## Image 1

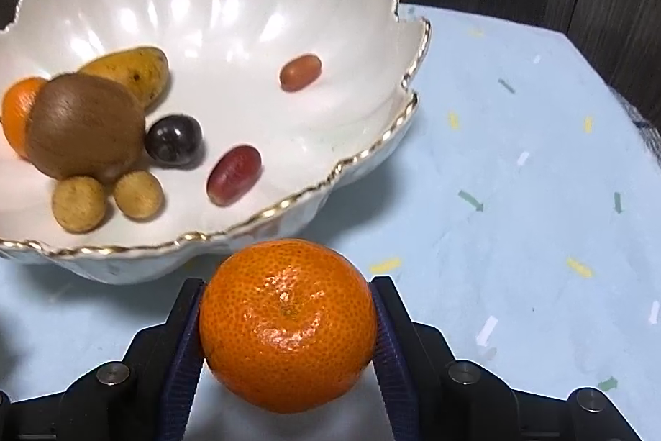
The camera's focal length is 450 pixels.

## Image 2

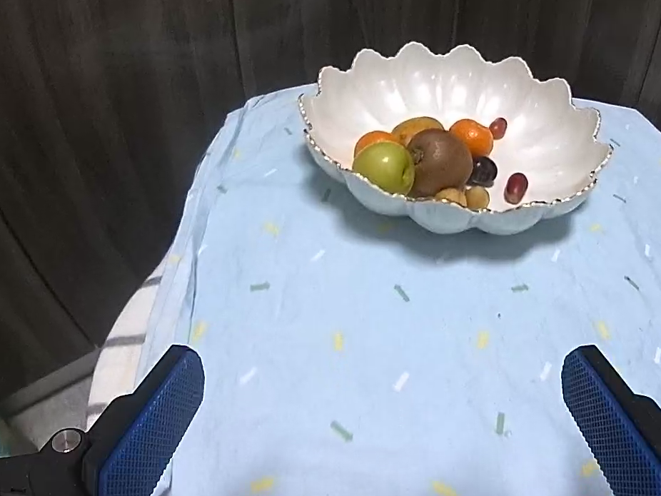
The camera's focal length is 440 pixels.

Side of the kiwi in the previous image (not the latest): left.
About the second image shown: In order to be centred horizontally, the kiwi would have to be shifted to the left.
